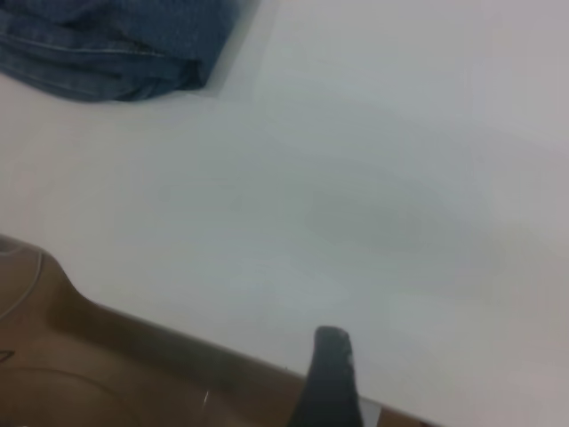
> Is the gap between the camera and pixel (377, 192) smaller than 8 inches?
No.
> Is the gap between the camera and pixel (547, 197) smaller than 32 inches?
Yes.
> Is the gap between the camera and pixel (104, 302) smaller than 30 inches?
Yes.
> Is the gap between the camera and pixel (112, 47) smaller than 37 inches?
Yes.
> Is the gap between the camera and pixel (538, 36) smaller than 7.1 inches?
No.
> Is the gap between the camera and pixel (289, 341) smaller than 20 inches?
Yes.
